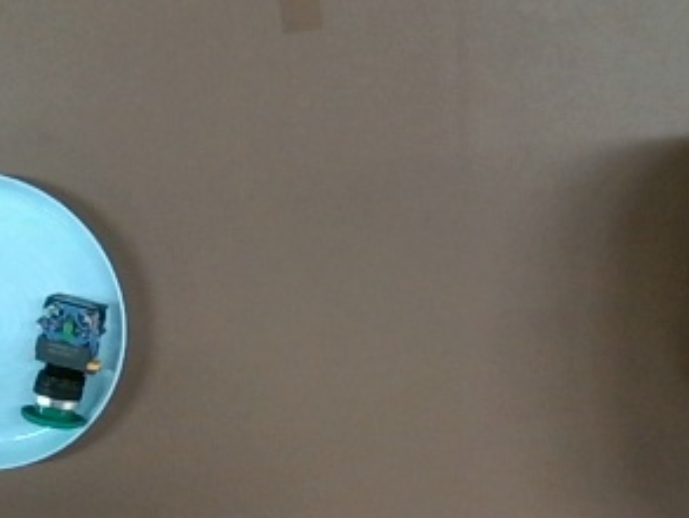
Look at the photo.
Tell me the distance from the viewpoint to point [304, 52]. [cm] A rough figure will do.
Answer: The depth is 56 centimeters.
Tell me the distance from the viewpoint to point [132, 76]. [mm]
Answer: I'd say 559 millimeters.
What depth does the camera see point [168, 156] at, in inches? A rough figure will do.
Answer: Point [168, 156] sits about 22 inches away.
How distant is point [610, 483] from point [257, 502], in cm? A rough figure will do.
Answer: Roughly 23 centimeters in a straight line.
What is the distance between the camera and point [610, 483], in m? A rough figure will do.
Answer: Estimated at 0.58 meters.
